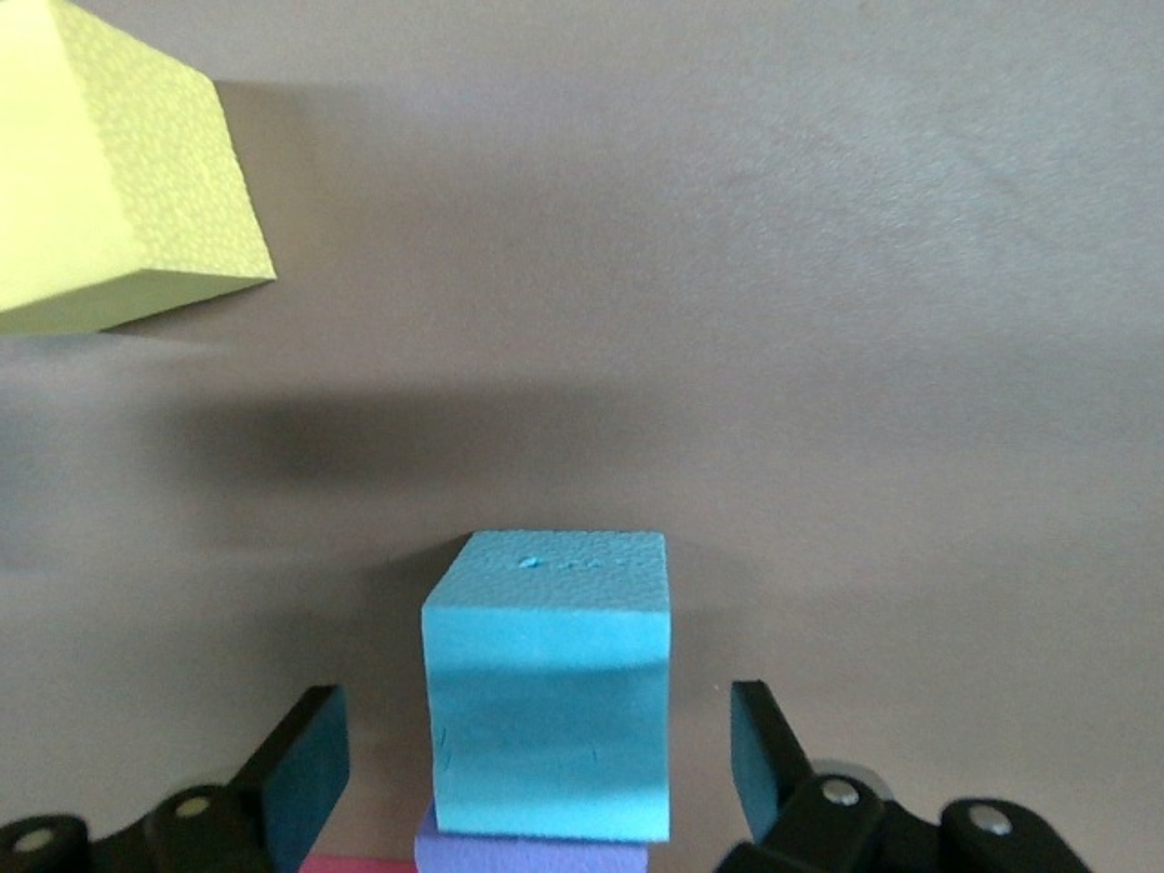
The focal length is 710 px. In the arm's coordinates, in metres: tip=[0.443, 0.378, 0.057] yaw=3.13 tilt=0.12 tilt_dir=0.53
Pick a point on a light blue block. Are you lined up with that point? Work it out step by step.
Light blue block: at (550, 682)
Spot straight below the gripper: (541, 690)
Error right in the picture: about 0.003 m
Error up in the picture: about 0.002 m
Picture right, in the arm's axes = (cos(yaw), sin(yaw)) = (cos(3.13), sin(3.13)) = (-1.000, 0.012)
Picture up, in the arm's axes = (-sin(yaw), cos(yaw)) = (-0.012, -1.000)
Move = error right * picture right + error up * picture up = 0.003 * (-1.000, 0.012) + 0.002 * (-0.012, -1.000) = (-0.003, -0.002) m
New position = tip + move = (0.443, 0.378) + (-0.003, -0.002) = (0.440, 0.376) m
Distance to move = sqrt((-0.003)^2 + (-0.002)^2) = 0.004 m
Lined up (within 0.02 m)? 0.004 < 0.02, so yes
